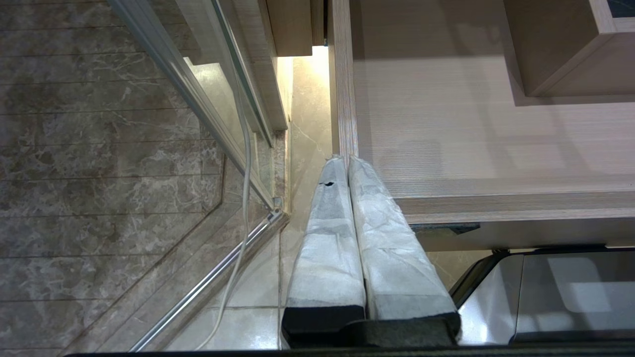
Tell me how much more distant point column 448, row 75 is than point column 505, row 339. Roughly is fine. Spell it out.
eight centimetres

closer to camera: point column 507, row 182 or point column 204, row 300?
point column 507, row 182

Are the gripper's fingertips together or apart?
together

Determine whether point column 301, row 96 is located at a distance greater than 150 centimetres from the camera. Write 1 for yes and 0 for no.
0

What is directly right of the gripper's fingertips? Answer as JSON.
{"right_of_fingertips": "light wooden furniture"}

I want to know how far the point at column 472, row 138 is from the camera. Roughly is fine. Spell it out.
forty-two centimetres

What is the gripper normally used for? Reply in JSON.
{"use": "grasping and holding objects"}

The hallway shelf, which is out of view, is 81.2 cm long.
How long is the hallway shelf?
81.2 cm

